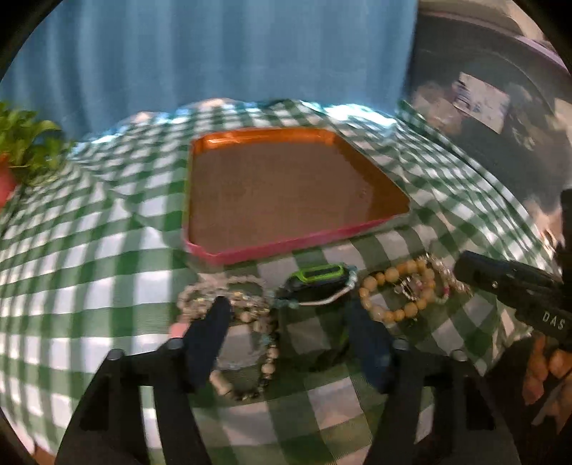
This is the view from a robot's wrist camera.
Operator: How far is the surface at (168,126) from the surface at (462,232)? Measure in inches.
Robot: 22.8 inches
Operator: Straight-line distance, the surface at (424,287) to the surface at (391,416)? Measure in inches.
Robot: 6.2 inches
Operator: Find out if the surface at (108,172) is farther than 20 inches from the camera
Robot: no
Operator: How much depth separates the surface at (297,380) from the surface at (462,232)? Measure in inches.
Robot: 4.0 inches
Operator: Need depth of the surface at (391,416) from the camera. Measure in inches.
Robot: 1.7 inches
